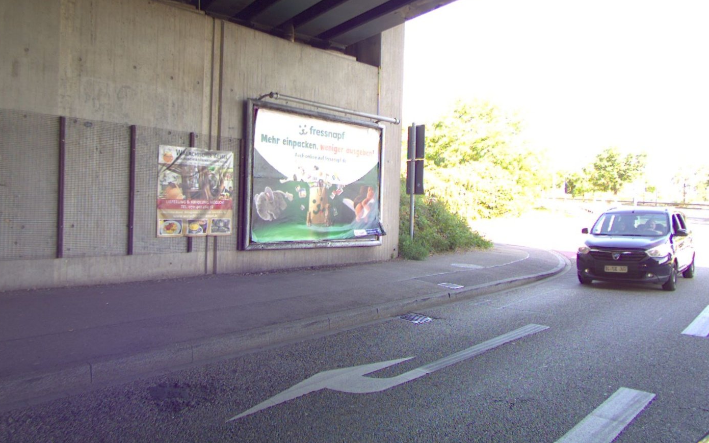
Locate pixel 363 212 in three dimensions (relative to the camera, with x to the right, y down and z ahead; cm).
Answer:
(18, -19, 1151)

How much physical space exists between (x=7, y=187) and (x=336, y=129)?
6344mm

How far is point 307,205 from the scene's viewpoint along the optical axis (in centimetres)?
1031

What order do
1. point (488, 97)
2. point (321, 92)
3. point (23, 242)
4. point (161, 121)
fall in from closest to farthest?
point (23, 242)
point (161, 121)
point (321, 92)
point (488, 97)

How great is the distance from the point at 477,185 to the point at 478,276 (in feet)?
135

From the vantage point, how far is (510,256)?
1442cm

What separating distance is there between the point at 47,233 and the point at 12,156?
44.7 inches

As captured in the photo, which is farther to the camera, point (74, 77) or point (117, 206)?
point (117, 206)

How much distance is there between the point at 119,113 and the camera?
752 cm

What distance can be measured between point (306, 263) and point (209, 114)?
3.54 m

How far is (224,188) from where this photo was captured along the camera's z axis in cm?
895

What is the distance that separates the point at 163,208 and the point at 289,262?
2927 mm

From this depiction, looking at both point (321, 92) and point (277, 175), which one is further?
point (321, 92)

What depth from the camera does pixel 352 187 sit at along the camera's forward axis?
11262 mm

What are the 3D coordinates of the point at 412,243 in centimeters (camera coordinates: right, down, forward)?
(141, 52, 1296)

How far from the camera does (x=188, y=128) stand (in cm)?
841

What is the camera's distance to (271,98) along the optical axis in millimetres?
9677

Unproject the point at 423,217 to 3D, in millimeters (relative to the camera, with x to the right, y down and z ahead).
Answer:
(2035, -129, 15625)

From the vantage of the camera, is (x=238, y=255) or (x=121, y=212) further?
(x=238, y=255)

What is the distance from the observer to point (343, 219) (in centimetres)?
1108

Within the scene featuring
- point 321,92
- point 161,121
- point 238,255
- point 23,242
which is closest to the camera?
point 23,242

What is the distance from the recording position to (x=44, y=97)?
6731 mm

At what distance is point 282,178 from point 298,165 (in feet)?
1.68
